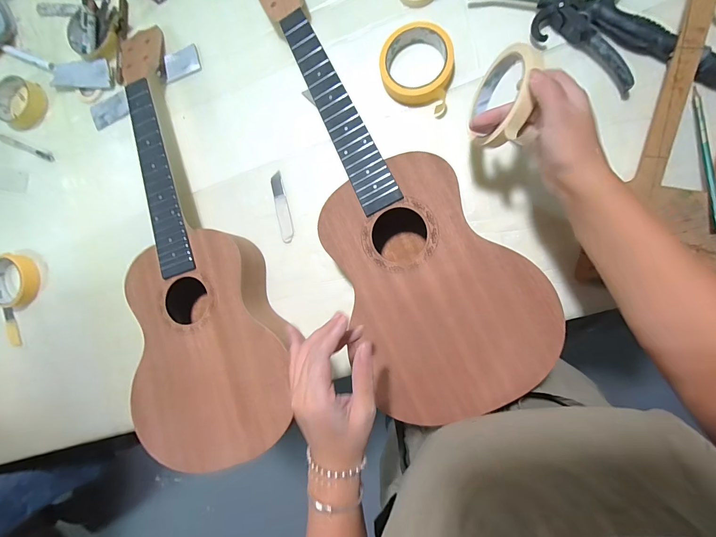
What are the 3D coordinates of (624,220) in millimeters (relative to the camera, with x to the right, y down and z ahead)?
(219, -40, 274)

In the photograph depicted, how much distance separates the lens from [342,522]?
11.01 inches

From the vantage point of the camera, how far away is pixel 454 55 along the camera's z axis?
446 mm

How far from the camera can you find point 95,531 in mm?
1488

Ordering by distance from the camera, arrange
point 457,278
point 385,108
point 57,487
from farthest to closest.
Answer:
point 57,487
point 385,108
point 457,278

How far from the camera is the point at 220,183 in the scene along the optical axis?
500 mm

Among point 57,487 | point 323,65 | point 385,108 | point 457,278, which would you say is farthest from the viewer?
point 57,487

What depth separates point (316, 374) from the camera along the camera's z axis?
271mm

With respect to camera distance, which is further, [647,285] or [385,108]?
[385,108]

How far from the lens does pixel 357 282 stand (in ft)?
1.287

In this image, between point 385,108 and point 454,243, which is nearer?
point 454,243

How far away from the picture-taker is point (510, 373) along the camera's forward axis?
349 mm

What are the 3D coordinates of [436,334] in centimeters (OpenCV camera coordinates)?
(8.7, 7.3, 37.1)

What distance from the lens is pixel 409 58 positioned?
45.5 centimetres

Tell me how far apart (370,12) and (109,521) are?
2165mm

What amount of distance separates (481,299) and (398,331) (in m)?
0.098

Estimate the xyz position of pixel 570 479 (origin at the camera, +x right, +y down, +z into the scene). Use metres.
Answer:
(0.112, 0.111, 0.176)

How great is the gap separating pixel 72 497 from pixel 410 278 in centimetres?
187.9

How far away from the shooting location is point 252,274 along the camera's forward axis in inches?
17.84

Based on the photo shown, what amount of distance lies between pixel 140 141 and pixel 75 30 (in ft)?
0.831

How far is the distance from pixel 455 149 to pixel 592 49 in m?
0.192

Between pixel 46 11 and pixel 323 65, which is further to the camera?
pixel 46 11

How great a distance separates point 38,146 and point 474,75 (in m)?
0.696
